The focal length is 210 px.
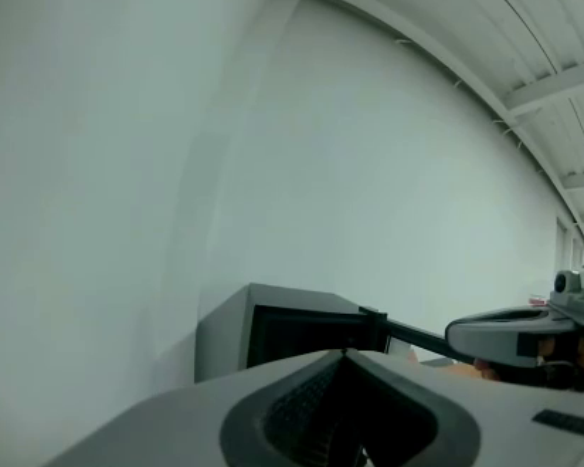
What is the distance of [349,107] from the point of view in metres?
0.974

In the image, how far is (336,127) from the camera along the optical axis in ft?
3.139

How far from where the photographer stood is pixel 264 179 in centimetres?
88.2

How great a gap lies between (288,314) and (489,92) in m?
2.034

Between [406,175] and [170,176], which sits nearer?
[170,176]

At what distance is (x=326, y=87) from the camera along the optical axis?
0.955 m

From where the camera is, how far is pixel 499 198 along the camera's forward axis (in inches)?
48.49

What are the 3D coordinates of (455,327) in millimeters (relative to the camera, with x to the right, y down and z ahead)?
(140, 83, 141)

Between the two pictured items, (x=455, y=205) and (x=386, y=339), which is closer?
(x=386, y=339)

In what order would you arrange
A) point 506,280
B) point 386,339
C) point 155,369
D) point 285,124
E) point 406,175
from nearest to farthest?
point 386,339, point 155,369, point 285,124, point 406,175, point 506,280

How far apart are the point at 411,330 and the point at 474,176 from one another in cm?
138.0

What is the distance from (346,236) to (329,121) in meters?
0.556

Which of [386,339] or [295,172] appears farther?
[295,172]

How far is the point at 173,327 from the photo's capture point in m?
0.721

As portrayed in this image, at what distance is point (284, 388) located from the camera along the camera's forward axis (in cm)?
6.7

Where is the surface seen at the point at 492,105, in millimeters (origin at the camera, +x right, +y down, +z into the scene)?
(1555, -1098, 1115)

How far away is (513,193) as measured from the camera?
4.250 ft

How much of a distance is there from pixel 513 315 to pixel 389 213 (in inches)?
36.83

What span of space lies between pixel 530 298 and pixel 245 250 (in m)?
2.757

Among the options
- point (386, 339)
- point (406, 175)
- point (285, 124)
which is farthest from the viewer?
point (406, 175)

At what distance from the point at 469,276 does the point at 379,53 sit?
1.598m

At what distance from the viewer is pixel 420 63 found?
1104 millimetres

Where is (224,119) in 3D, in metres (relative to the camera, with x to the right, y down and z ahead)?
(-0.275, -0.442, 0.800)
